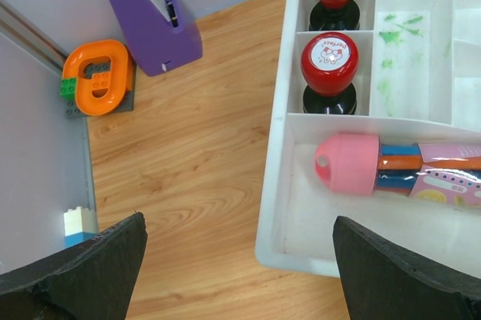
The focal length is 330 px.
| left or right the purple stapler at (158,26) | left |
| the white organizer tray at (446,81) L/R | right |
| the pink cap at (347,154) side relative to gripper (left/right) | right |
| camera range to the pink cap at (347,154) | 21.5 cm |
